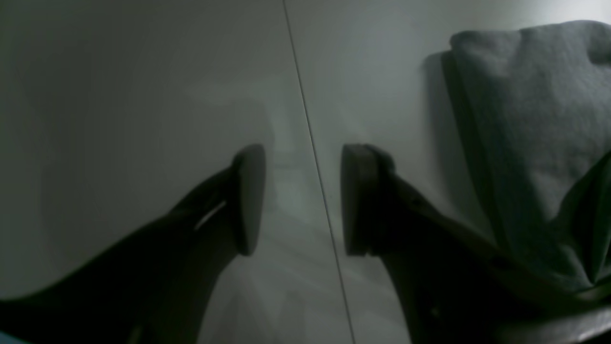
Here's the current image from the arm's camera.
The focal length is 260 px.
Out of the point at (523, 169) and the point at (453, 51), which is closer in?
The point at (523, 169)
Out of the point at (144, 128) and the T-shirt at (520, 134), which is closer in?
The T-shirt at (520, 134)
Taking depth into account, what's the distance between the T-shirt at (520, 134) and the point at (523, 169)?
1.0 inches
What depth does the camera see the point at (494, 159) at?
7.2 inches
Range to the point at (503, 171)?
7.1 inches
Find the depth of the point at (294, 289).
7.2 inches
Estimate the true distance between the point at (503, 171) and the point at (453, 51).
4.1 inches
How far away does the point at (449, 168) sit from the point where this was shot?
7.6 inches
